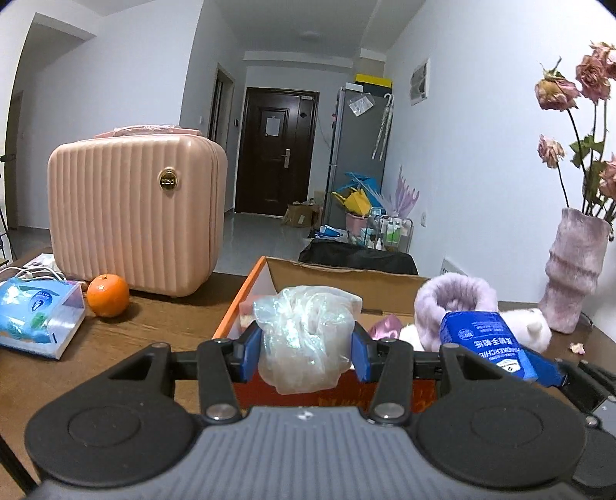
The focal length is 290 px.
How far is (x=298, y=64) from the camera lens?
383.9 cm

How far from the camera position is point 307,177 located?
180.99 inches

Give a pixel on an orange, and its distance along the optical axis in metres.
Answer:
(108,295), 0.306 metres

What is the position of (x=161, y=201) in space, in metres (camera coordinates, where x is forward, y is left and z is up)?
(0.340, 0.190, 0.073)

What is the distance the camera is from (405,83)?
2179 mm

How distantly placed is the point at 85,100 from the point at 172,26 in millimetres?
1220

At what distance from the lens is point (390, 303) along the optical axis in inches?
17.16

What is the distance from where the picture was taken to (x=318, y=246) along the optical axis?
1.202 m

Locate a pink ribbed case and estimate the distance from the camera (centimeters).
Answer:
[135, 215], 34.4 centimeters

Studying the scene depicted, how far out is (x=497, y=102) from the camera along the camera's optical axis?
90.6cm

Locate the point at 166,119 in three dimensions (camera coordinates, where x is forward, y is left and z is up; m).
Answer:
(2.202, 1.289, 1.268)

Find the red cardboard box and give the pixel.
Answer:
(246, 300)

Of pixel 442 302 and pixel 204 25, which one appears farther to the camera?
pixel 204 25

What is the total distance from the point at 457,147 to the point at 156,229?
1.502 m

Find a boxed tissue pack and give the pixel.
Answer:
[37,319]

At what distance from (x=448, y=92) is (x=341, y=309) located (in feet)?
5.904

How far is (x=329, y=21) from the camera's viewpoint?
2.492 meters

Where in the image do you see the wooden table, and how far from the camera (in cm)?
[162, 327], 33.0 cm

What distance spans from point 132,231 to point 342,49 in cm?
420.8

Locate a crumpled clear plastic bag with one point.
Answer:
(306, 339)

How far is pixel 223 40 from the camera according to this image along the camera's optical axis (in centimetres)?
264.2

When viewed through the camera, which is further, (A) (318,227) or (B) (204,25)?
(A) (318,227)

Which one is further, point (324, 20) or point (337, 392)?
point (324, 20)
